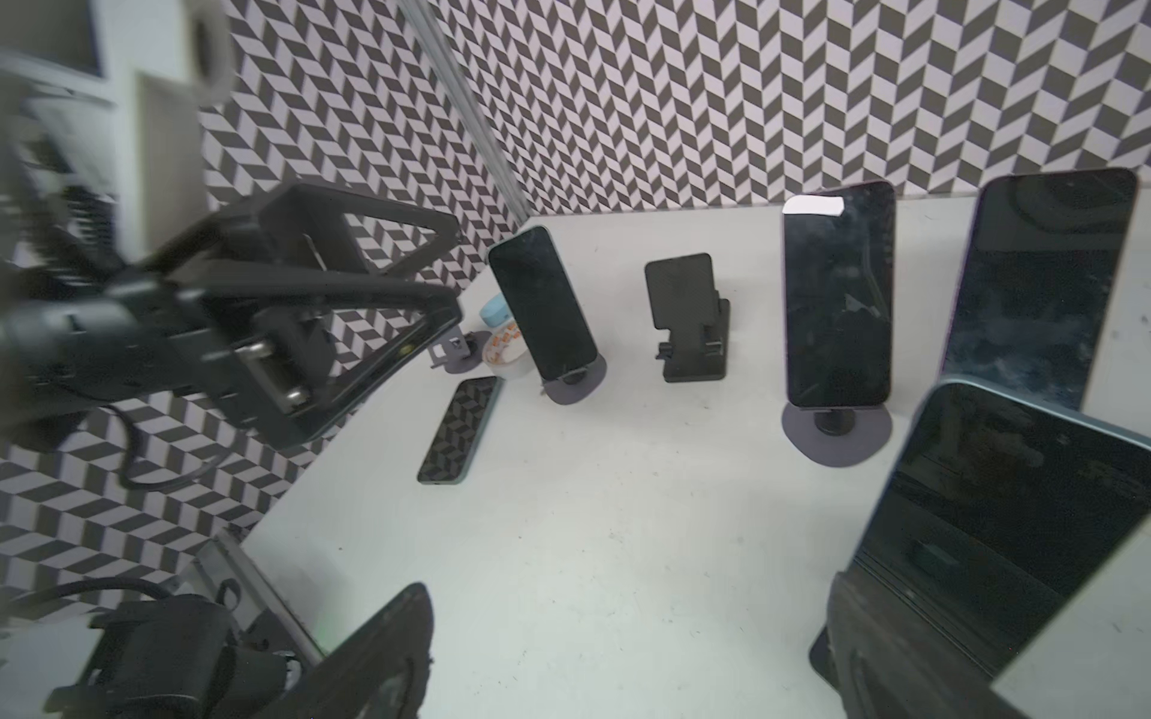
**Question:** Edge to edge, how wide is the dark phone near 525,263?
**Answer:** 2.7 in

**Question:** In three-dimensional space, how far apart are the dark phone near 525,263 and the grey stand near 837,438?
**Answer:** 13.0 in

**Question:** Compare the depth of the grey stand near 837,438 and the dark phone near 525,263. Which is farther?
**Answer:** the dark phone

